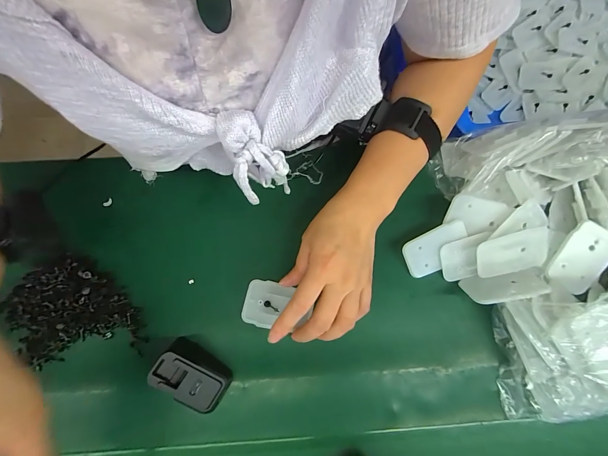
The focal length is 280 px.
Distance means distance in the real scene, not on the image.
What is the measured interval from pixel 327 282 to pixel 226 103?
0.157m

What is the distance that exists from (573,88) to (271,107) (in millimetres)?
561

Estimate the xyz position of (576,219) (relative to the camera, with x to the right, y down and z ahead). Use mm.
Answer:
(273, -8, 282)

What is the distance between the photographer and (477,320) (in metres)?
0.287

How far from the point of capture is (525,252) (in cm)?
27.5

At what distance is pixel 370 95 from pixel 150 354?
0.306 m

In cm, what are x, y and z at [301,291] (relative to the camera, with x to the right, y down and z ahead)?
(-0.2, 5.3, 23.7)

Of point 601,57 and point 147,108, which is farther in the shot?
point 601,57

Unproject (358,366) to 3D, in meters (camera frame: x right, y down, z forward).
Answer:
(0.054, 0.137, 0.279)

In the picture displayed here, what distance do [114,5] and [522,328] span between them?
0.369 metres

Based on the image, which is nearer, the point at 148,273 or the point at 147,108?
the point at 147,108

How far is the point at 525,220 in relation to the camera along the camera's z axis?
0.276m

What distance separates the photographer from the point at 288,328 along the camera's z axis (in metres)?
0.239

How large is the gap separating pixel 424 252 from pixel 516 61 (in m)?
0.425

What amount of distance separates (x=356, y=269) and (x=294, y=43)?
176 mm

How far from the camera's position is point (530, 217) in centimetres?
27.9

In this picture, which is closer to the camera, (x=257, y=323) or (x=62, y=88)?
(x=62, y=88)

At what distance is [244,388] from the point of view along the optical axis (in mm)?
270

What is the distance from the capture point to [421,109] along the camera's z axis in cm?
25.8

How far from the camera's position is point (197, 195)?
0.319m

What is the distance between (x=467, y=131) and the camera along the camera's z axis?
32.5cm

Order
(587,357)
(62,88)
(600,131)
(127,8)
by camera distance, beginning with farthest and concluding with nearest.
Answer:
(600,131) → (587,357) → (62,88) → (127,8)

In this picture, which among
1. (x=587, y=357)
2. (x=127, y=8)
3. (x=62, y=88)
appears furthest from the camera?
(x=587, y=357)
